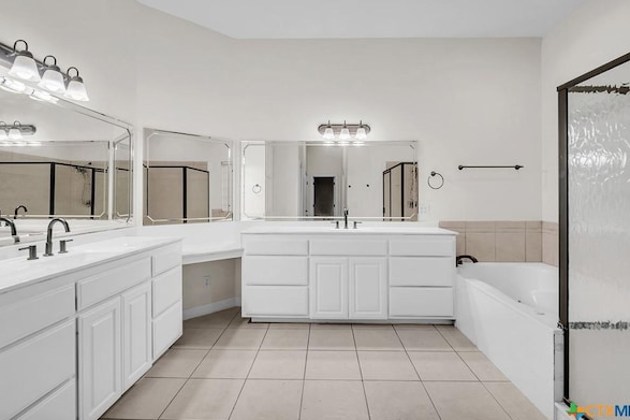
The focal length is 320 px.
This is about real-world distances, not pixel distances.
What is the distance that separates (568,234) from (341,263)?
5.58ft

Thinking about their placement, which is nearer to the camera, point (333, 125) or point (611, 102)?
point (611, 102)

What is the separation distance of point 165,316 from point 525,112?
3831mm

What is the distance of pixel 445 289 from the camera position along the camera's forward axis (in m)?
2.92

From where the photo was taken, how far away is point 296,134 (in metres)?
3.44

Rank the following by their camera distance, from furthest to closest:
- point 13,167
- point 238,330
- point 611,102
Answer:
point 238,330 > point 13,167 > point 611,102

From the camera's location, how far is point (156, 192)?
296cm

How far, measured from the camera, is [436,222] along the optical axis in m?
3.40

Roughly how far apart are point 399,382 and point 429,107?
8.60 ft

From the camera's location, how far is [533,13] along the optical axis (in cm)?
289

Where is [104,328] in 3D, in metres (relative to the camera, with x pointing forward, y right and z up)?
(1.63, -1.05, -0.59)

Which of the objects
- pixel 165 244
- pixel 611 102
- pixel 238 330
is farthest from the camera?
pixel 238 330

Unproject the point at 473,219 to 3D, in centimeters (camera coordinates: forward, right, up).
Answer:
(340, 166, -10)

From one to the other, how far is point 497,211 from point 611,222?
2.05 metres

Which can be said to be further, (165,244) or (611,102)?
(165,244)

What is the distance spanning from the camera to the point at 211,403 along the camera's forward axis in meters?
1.87

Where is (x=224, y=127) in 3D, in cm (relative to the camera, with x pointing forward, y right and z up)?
(334, -93, 86)

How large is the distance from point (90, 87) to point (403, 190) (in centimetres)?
287

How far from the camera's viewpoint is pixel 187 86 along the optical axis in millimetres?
3132

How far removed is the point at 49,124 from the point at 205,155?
139cm

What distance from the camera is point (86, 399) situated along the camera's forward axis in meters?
1.51

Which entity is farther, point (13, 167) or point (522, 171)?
point (522, 171)

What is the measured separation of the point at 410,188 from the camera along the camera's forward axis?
343 centimetres
